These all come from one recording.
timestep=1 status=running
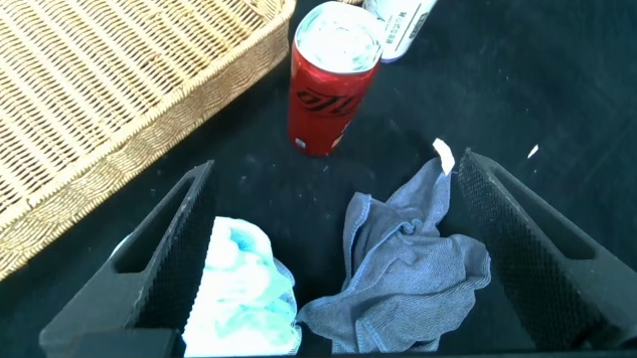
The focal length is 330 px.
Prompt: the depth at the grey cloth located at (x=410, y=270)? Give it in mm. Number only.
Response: 264

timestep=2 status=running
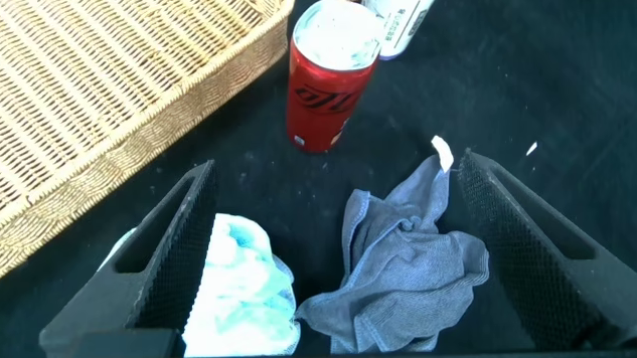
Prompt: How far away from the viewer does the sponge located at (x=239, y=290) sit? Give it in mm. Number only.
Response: 200

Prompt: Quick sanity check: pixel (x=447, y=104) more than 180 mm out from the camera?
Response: yes

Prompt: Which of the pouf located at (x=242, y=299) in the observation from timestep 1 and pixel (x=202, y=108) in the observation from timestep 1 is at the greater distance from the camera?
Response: pixel (x=202, y=108) in the observation from timestep 1

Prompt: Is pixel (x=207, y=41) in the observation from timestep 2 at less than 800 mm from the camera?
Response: yes

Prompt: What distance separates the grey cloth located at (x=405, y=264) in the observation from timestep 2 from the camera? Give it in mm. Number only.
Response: 266

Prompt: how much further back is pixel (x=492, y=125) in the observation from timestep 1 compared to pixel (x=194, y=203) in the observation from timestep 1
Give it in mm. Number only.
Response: 270

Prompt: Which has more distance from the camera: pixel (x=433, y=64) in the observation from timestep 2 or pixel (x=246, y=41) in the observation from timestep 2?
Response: pixel (x=433, y=64) in the observation from timestep 2

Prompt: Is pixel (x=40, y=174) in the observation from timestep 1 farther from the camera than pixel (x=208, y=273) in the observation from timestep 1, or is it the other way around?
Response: pixel (x=40, y=174) in the observation from timestep 1

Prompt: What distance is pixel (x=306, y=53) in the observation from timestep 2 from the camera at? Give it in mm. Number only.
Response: 190

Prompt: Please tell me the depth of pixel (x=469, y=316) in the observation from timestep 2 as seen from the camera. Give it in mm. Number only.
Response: 306

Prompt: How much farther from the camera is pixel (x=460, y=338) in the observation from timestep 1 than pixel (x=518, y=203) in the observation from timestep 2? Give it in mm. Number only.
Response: 208

